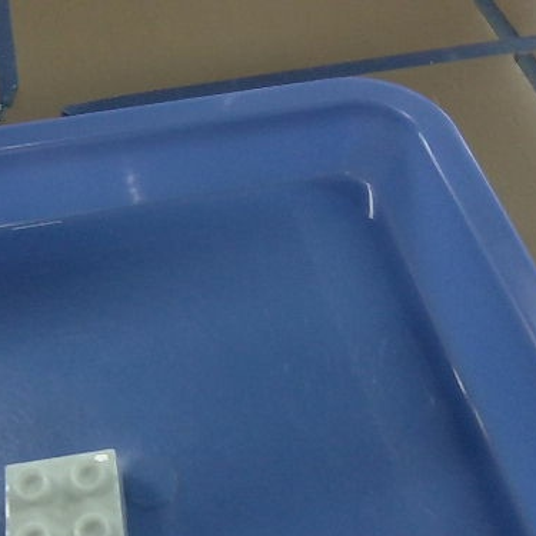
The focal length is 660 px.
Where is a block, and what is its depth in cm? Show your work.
Location: (65, 500)
Edge pixels: (6, 510), (125, 510)
Span in the image = 125 - 6 = 119 px
Physical span ~ 3.3 cm
Distance = focal length * physical span / span in the image = 660 * 3.3 / 119 = 18.3 cm
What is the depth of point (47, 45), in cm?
32.4
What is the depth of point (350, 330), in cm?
23.8
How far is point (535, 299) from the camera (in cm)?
20.5
